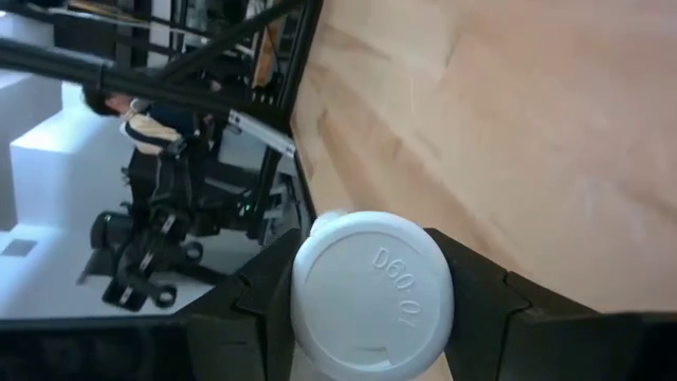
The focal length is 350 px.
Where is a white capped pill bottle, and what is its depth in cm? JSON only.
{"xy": [372, 294], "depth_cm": 8.0}
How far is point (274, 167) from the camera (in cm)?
68.2
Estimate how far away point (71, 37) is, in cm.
325.4
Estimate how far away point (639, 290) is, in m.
0.099
